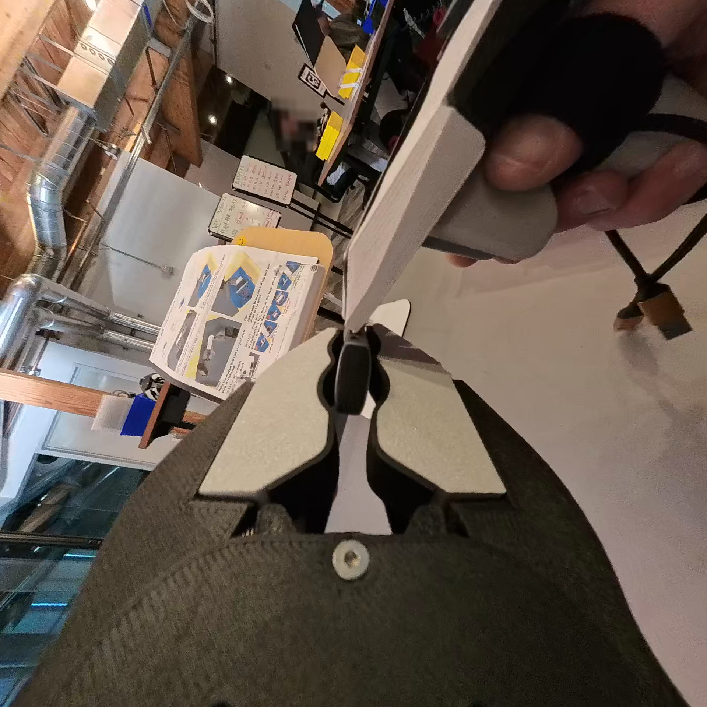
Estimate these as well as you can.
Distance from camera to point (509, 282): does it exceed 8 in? yes
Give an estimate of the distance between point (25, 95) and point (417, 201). 188.8 in
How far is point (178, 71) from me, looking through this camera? 185.4 in
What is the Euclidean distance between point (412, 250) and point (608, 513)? 9.2 in
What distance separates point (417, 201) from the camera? 3.2 in
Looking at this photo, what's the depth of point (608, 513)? 7.8 in
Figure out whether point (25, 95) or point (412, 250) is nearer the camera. point (412, 250)
